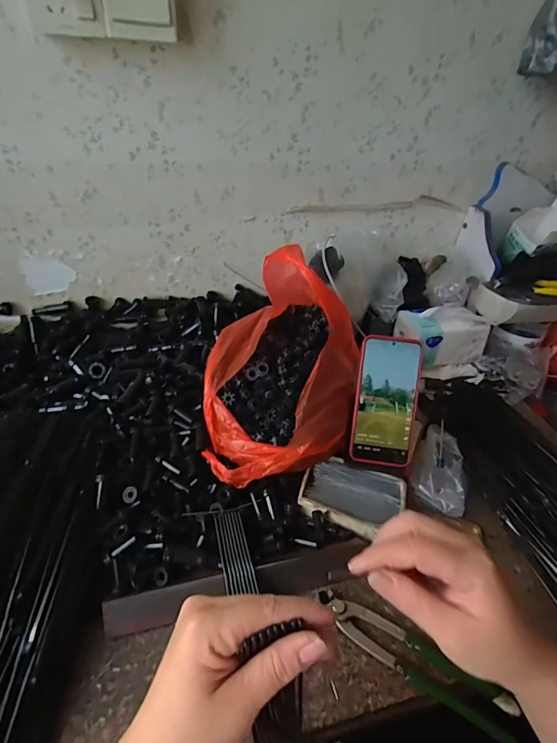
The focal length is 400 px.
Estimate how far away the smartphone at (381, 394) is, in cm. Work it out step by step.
Edges: (394, 337), (378, 466)
True size across the line of sight ≈ 16.7 cm
Size in pixels = √((394 - 378)² + (466 - 337)²) = 130 px
Depth = focal length × true size / size in pixels = 400 × 16.7 / 130 = 51.4 cm
